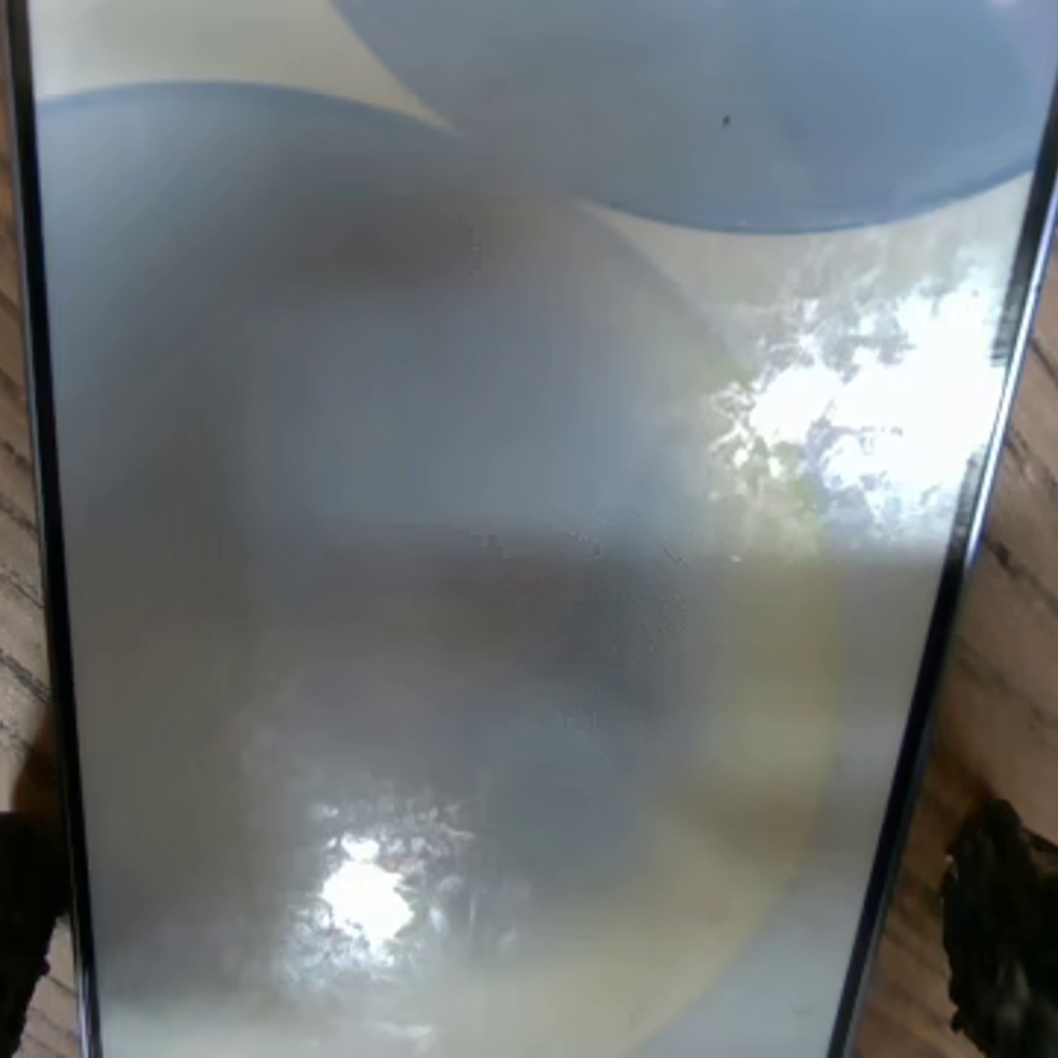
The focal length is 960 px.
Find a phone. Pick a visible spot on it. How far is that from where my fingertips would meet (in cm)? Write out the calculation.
Where the fingertips would meet: at (504, 868), depth: about 9.5 cm
Phone: at (527, 283), depth: about 7.7 cm
Ahead = object depth - fingertip depth = 7.7 - 9.5 = -1.8 cm
Right of the fingertips: about 0.2 cm
Down from the fingertips: about -5.4 cm
Distance = sqrt(ahead^2 + right^2 + down^2) = sqrt((-1.8)^2 + 0.2^2 + (-5.4)^2) = 5.7 cm
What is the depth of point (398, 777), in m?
0.09
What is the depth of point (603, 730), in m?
0.09
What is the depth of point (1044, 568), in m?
0.09
